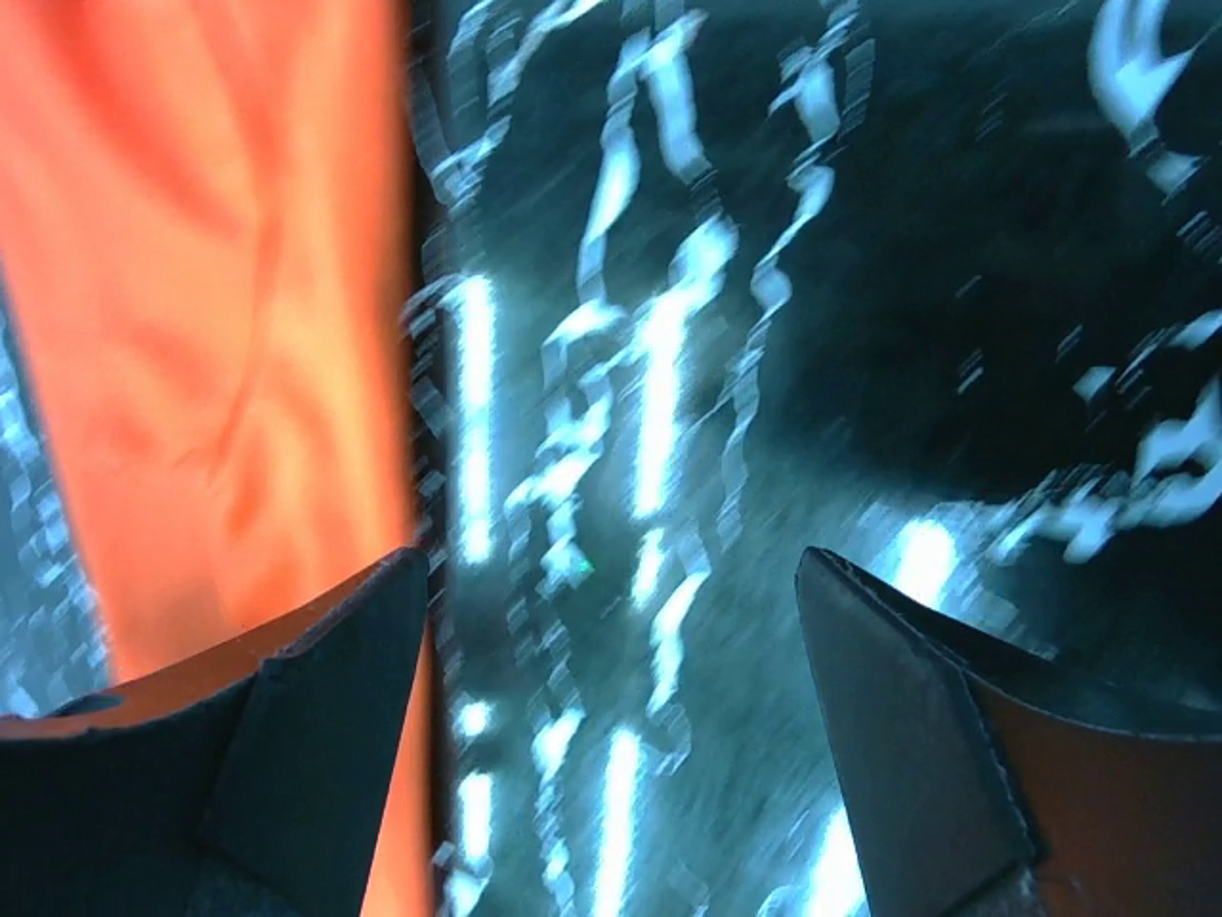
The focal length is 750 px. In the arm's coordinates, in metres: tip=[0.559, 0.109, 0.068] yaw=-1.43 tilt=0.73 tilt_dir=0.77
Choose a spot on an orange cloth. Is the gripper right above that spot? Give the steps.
Orange cloth: at (205, 151)
Going straight down, the gripper lands at: (705, 488)
Error right in the image ≈ -0.163 m
Error up in the image ≈ 0.090 m
Image right, in the arm's axes = (cos(yaw), sin(yaw)) = (cos(-1.43), sin(-1.43)) = (0.140, -0.990)
Image up, in the arm's axes = (-sin(yaw), cos(yaw)) = (0.990, 0.140)
Move = error right · image right + error up · image up = -0.163 · (0.140, -0.990) + 0.090 · (0.990, 0.140) = (0.066, 0.174) m
New position = tip + move = (0.559, 0.109) + (0.066, 0.174) = (0.625, 0.283) m
Length of the move = √(0.066² + 0.174²) = 0.186 m
Lined up (within 0.02 m)? 0.186 ≥ 0.02, so no
